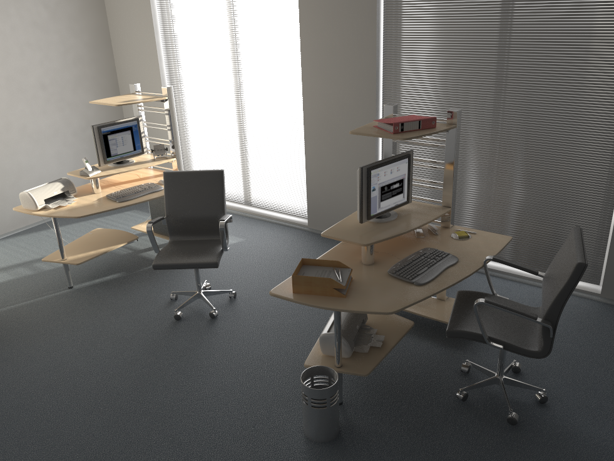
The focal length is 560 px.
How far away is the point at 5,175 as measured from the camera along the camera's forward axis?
5944 mm

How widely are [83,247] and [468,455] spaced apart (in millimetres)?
3678

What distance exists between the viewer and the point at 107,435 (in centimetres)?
322

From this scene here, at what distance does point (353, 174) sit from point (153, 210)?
2.01m

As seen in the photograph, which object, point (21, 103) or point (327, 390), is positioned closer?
point (327, 390)

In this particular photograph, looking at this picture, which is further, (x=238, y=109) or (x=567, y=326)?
(x=238, y=109)

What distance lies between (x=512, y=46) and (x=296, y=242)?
2661mm

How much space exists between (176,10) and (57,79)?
155cm

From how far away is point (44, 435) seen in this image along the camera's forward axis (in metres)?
3.25

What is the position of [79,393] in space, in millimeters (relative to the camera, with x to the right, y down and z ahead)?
(-1463, 1049, 3577)

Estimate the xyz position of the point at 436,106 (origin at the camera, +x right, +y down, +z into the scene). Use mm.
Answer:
(1089, -1045, 4664)

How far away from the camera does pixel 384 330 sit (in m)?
3.60

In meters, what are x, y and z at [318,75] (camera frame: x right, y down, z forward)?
(0.11, -1.44, 5.15)

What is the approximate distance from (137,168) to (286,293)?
259 centimetres

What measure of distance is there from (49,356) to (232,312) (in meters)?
1.35

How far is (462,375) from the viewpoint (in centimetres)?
359

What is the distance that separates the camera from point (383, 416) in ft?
10.7

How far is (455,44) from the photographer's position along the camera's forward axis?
440 centimetres

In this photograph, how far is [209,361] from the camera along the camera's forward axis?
12.6ft

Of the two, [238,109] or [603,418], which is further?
[238,109]

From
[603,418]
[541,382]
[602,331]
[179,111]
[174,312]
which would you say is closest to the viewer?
[603,418]

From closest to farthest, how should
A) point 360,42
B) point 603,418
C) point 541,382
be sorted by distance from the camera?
point 603,418, point 541,382, point 360,42

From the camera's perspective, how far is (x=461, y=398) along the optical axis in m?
3.34
